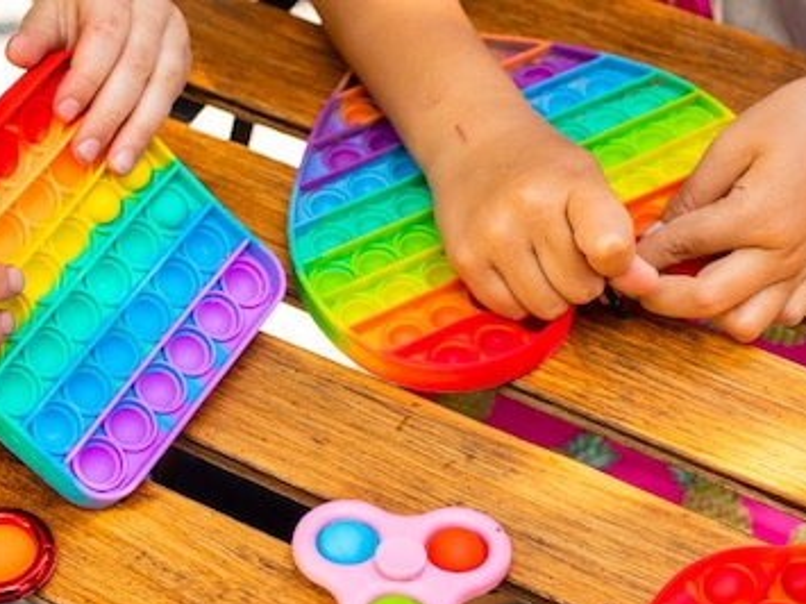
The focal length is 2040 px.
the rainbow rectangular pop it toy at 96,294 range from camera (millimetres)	658
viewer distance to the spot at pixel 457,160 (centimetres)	69.4
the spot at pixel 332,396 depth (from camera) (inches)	26.5
